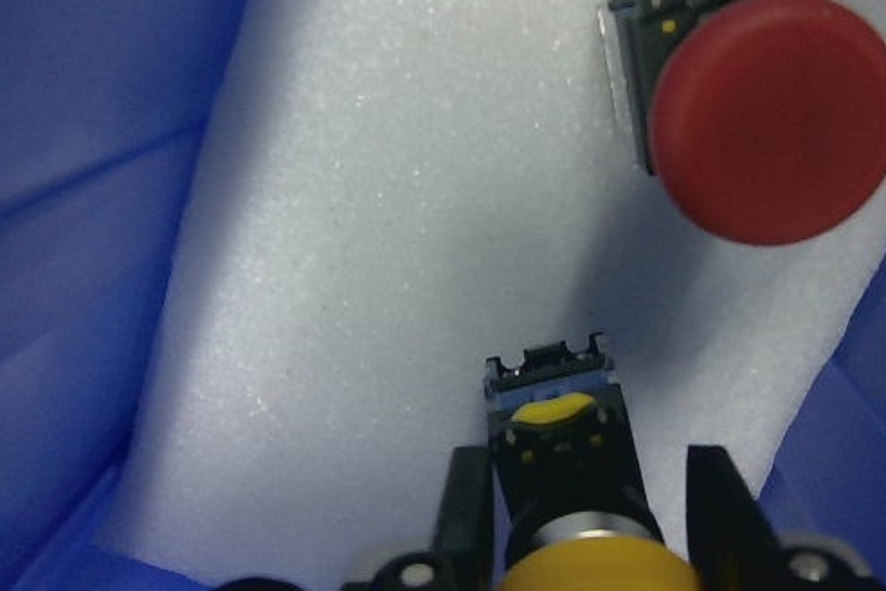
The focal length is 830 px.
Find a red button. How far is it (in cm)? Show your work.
Location: (778, 103)
Endpoints: (683, 212), (869, 26)
Size in the image = √((869 - 683)² + (212 - 26)²) = 263 px
Physical size ≈ 3.8 cm
Distance from the camera = focal length × physical size / size in the image = 830 × 3.8 / 263 = 12.0 cm
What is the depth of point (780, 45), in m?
0.119
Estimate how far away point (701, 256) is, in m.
0.209
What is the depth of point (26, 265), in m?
0.142
